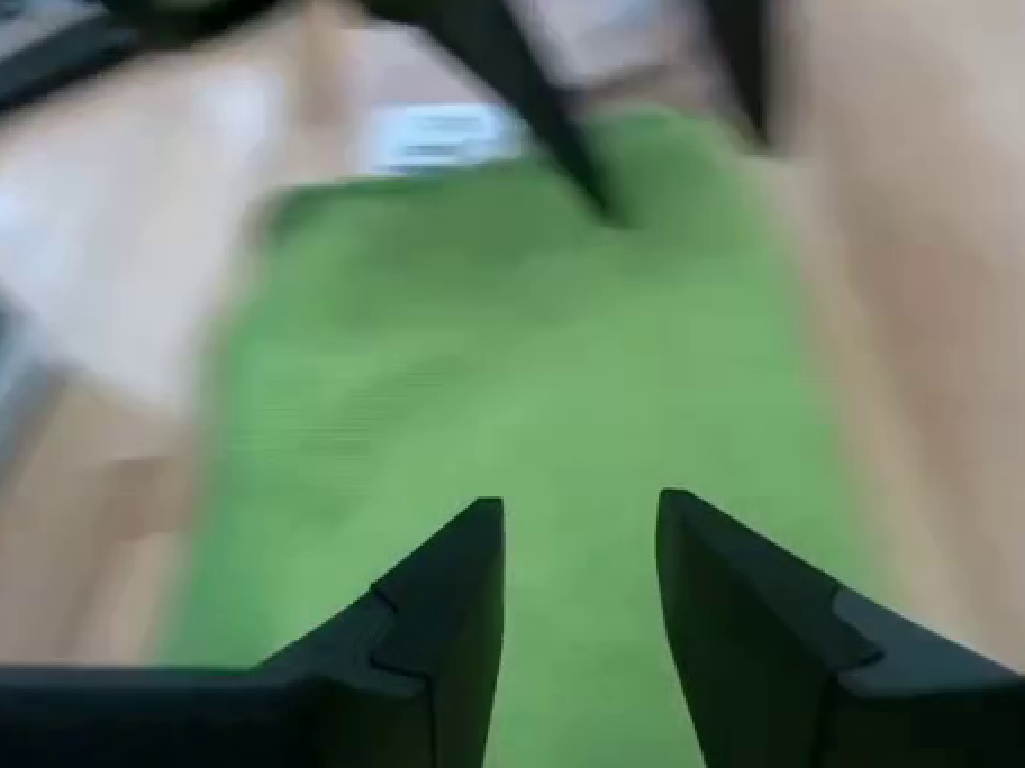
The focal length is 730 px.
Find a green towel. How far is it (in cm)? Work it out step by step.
Position in the image: (486, 349)
Edge pixels: (191, 569), (832, 418)
Span in the image = sqrt((832 - 191)^2 + (569 - 418)^2) = 659 px
Actual span ≈ 18.2 cm
Distance from the camera = focal length * actual span / span in the image = 730 * 18.2 / 659 = 20.2 cm
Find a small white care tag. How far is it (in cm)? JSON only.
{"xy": [421, 138], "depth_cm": 25.0}
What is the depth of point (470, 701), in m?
0.073
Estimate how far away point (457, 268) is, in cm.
23.9
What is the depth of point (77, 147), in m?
0.447
